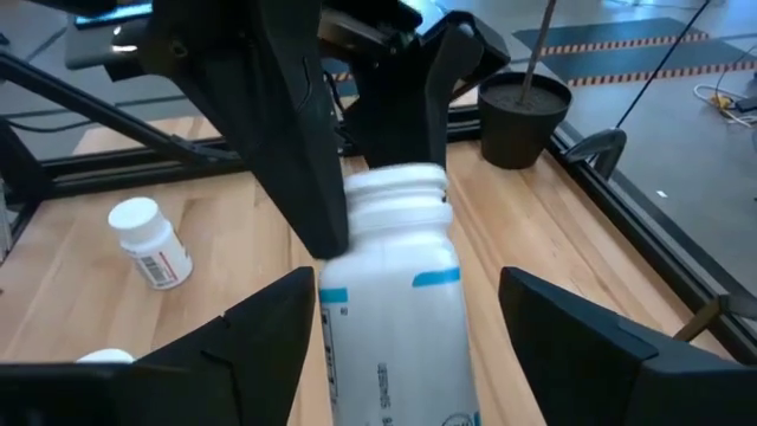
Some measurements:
Sweeping your gaze from the left side of the picture, which of the white cap located at <135, 218> or the white bottle located at <390, 288> would you notice earlier?
[A] the white bottle [B] the white cap
=> B
To push the white bottle located at <390, 288> toward the white cap located at <135, 218>, which side of the white bottle located at <390, 288> does my hand go on, left or right, from the camera's view?
[A] right [B] left
=> A
